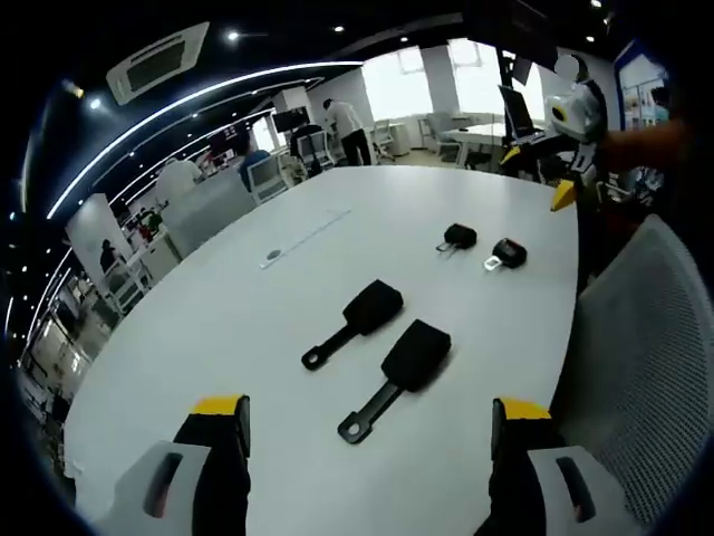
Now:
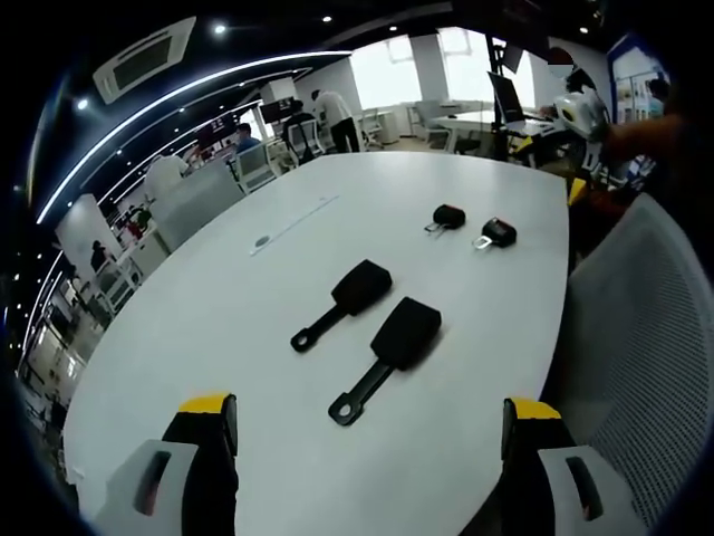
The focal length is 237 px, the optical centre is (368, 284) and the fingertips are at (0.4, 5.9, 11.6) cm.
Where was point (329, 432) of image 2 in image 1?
[338, 450]
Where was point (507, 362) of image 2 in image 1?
[514, 384]
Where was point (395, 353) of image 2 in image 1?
[405, 374]
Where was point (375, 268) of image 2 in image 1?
[386, 289]
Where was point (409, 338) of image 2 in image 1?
[419, 359]
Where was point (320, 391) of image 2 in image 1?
[329, 409]
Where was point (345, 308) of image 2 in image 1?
[356, 328]
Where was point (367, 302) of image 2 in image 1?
[378, 322]
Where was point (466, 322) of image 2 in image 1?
[474, 344]
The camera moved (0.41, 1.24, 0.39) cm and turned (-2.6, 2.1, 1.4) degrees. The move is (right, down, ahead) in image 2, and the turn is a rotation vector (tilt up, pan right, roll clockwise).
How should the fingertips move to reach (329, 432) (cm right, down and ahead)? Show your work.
Same point in image 1: (338, 450)
Lens distortion: too large to triangulate
Depth by eye ≈ 20.2 cm
Right of the camera ≈ -3.9 cm
Down from the camera ≈ 14.8 cm
Offset = (right, down, depth) - fingertips = (-3.9, 14.8, 20.2) - (0.4, 5.9, 11.6) = (-4.3, 8.9, 8.6) cm
Would the fingertips close on that exact spot? no
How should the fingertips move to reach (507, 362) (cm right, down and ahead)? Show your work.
Same point in image 1: (514, 384)
Lens distortion: too large to triangulate
Depth by eye ≈ 21.1 cm
Right of the camera ≈ 14.7 cm
Down from the camera ≈ 8.3 cm
Offset = (right, down, depth) - fingertips = (14.7, 8.3, 21.1) - (0.4, 5.9, 11.6) = (14.3, 2.4, 9.5) cm
Would the fingertips close on that exact spot? no
